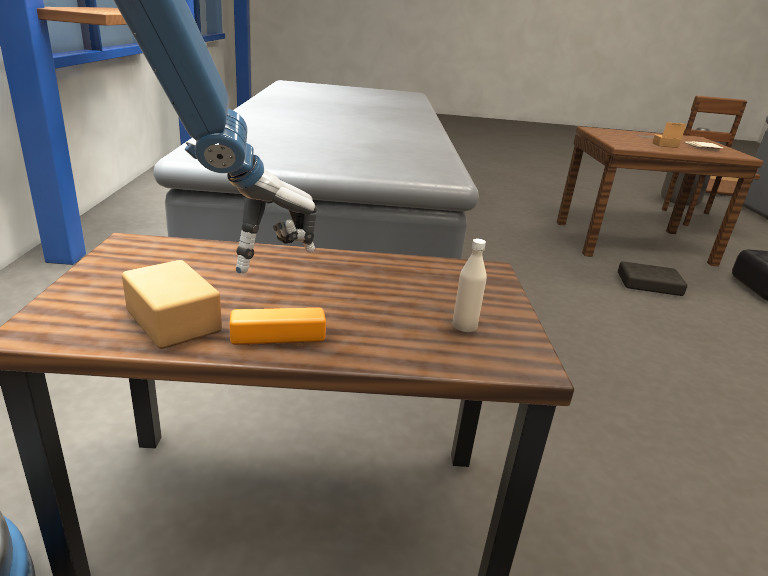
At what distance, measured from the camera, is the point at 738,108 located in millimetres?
4730

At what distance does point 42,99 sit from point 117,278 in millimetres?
1899

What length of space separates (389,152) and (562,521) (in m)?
1.686

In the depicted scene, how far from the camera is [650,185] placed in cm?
593.7

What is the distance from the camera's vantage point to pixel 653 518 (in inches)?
72.18

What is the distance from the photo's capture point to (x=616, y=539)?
1.744 m

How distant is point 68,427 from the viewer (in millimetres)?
1980

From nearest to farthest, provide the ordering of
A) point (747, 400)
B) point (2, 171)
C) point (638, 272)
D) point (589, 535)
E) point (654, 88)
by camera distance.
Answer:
point (589, 535), point (747, 400), point (2, 171), point (638, 272), point (654, 88)

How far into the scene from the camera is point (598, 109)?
9.105m

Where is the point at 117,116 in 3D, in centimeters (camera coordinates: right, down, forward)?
(-204.2, -131.4, 423.8)

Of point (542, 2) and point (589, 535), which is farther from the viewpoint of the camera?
point (542, 2)

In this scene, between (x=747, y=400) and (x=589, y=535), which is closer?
(x=589, y=535)

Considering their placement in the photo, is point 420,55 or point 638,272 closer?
point 638,272

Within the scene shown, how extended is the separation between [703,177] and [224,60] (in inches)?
224.51

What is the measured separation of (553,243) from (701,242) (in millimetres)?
1306

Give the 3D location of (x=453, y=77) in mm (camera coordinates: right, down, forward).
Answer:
(1114, -3375, 8868)

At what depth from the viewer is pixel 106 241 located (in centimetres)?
158.1

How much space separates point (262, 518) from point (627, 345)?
202.5 centimetres

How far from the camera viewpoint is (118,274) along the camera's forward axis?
55.35 inches

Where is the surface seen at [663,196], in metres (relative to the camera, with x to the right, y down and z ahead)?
(2.762, -0.904, 5.465)

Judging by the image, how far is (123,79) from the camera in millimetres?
4294

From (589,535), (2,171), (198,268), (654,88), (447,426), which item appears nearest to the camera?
(198,268)

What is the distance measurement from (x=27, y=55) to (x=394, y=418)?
241.4 cm
